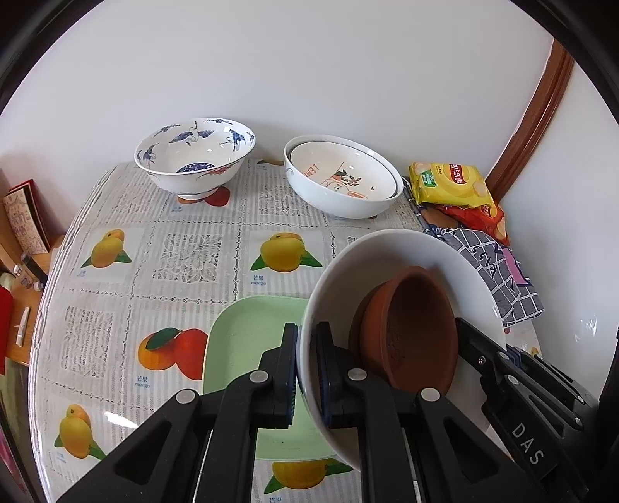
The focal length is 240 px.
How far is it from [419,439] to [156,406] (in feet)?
0.743

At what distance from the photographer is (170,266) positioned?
255mm

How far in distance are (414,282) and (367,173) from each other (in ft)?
1.149

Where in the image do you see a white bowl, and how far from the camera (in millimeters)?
[402,255], 124 millimeters

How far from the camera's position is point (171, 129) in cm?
30.1

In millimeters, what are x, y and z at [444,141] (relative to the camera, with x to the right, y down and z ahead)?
(335, -307, 441)

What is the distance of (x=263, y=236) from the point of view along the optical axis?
30.8 centimetres

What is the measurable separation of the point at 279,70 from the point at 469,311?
0.429 metres

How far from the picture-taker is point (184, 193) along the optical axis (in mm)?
282

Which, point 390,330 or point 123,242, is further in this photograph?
point 123,242

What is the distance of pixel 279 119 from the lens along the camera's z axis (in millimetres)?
375

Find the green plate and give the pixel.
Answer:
[248,329]

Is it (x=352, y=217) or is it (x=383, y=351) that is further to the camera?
(x=352, y=217)

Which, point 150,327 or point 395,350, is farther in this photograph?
point 150,327

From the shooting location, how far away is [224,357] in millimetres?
195

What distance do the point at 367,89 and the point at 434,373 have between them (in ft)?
1.508

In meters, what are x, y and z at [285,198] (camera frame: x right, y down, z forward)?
(-0.032, -0.113, 0.368)

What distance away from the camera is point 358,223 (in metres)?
0.368

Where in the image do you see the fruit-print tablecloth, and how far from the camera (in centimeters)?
[186, 255], 26.8 centimeters

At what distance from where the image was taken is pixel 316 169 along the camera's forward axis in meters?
0.405
